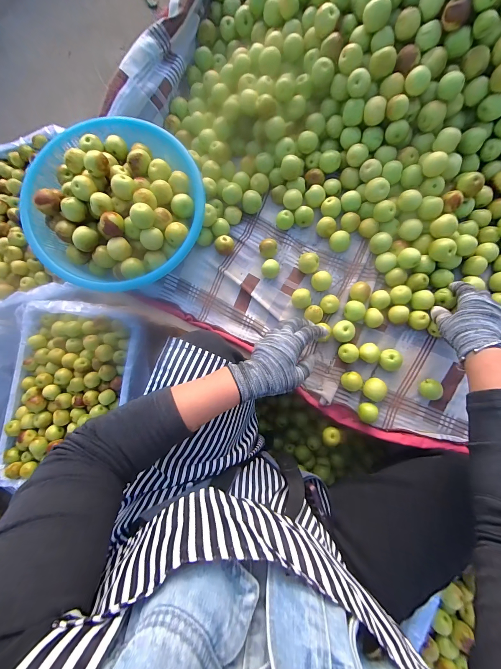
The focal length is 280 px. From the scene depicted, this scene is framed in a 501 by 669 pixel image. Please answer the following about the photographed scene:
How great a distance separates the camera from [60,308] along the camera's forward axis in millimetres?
637

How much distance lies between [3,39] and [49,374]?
4.103 ft

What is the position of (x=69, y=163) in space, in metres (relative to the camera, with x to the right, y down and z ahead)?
(-0.281, -0.265, 0.432)

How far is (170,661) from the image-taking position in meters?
0.13

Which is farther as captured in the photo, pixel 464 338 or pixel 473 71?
pixel 473 71

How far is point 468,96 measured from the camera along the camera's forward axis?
1.357 feet

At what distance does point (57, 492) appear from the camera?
0.23m

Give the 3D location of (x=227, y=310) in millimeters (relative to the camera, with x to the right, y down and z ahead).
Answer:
(-41, -43, 495)

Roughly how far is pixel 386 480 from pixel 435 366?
0.634 ft

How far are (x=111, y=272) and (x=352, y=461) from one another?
608 mm

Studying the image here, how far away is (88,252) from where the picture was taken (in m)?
0.44

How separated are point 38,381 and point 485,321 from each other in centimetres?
81.8

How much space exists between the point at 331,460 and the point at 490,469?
1.113 ft

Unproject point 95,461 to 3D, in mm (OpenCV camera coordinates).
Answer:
(-148, 121, 265)

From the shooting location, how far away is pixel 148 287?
0.51 meters

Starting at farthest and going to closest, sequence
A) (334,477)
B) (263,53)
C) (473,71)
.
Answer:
(334,477)
(263,53)
(473,71)

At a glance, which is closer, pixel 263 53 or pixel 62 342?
pixel 263 53

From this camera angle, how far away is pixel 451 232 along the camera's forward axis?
0.42m

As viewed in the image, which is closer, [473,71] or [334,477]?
[473,71]

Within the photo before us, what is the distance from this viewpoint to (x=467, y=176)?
425 mm

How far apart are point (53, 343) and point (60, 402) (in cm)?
13.7

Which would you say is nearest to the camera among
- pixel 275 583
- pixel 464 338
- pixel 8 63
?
pixel 275 583

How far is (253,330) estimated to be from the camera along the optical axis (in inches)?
19.06
